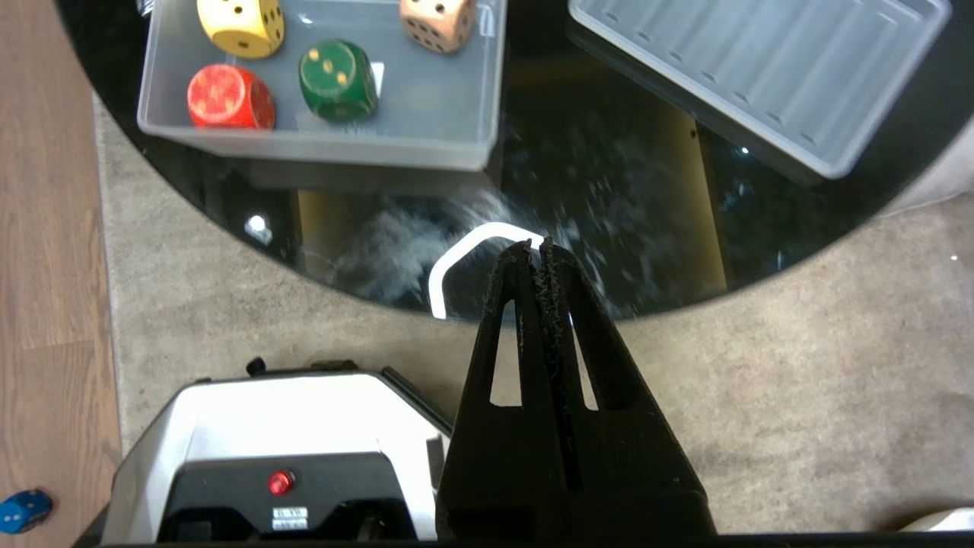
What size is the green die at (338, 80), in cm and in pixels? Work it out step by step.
Actual span ~ 6.1 cm
Opposite edges: (301, 88), (372, 73)
Span in the image = sqrt((372 - 301)**2 + (88 - 73)**2) = 73 px
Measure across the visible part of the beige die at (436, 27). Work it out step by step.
Actual span ~ 6.0 cm
Opposite edges: (403, 27), (473, 27)
Span in the image = 473 - 403 = 70 px
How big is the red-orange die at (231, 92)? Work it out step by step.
Actual span ~ 5.0 cm
Opposite edges: (230, 127), (232, 66)
Span in the image = sqrt((232 - 230)**2 + (127 - 66)**2) = 61 px
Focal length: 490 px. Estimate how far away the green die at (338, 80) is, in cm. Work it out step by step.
Distance from the camera = focal length * actual span / span in the image = 490 * 6.1 / 73 = 40.9 cm
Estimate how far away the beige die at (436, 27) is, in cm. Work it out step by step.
Distance from the camera = focal length * actual span / span in the image = 490 * 6.0 / 70 = 42.0 cm
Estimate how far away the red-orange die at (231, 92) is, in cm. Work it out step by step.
Distance from the camera = focal length * actual span / span in the image = 490 * 5.0 / 61 = 40.2 cm
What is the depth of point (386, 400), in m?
0.570
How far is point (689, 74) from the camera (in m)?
0.419
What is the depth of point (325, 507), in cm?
56.1
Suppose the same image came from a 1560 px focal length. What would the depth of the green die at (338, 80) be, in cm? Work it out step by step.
Distance from the camera = focal length * actual span / span in the image = 1560 * 6.1 / 73 = 130.4 cm
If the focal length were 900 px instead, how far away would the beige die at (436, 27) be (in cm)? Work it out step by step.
Distance from the camera = focal length * actual span / span in the image = 900 * 6.0 / 70 = 77.1 cm
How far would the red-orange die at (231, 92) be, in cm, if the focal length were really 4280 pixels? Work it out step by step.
Distance from the camera = focal length * actual span / span in the image = 4280 * 5.0 / 61 = 350.8 cm
